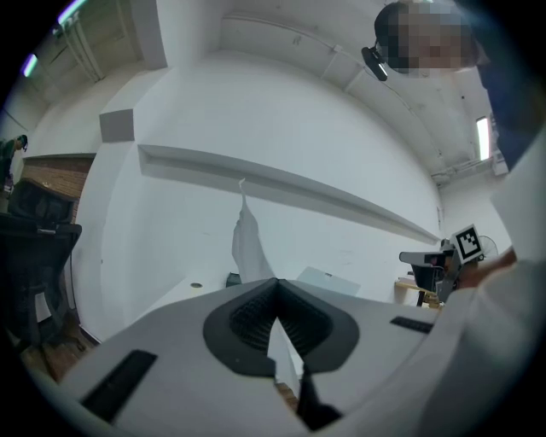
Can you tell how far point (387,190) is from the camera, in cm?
102.7
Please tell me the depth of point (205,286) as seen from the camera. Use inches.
24.1
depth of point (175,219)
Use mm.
669
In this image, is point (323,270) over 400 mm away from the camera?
yes
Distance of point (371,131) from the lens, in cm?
114.1
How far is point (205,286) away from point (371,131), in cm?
215.1
